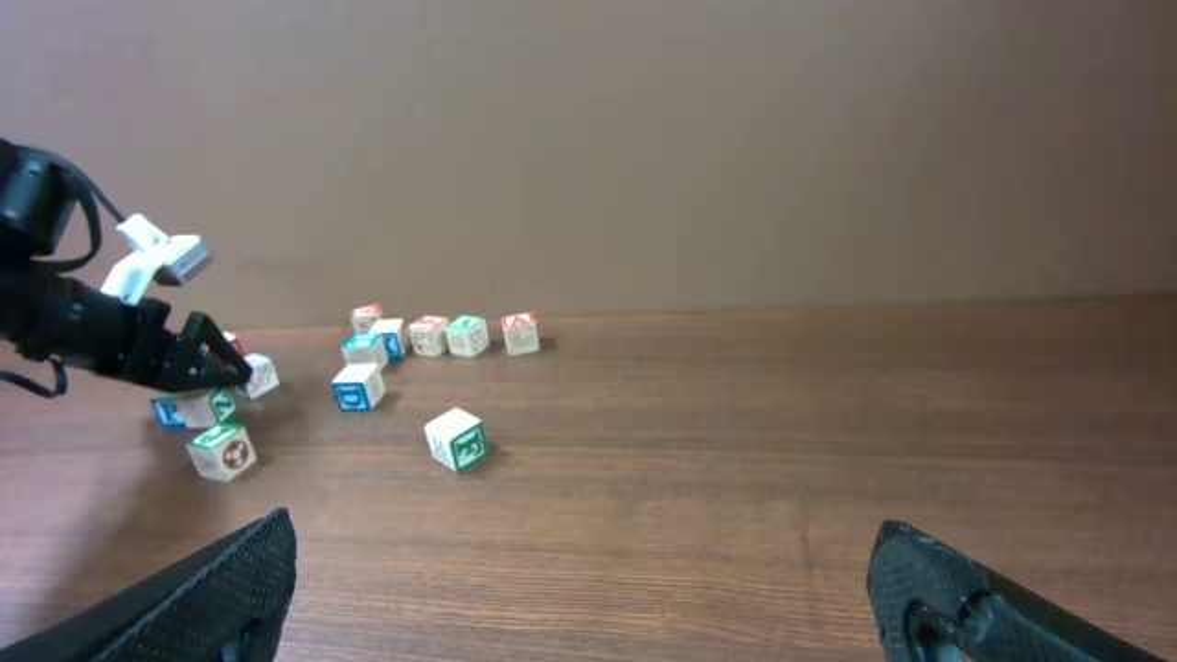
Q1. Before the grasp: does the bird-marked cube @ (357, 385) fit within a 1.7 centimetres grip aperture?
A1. no

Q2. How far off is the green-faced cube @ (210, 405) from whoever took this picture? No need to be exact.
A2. around 50 centimetres

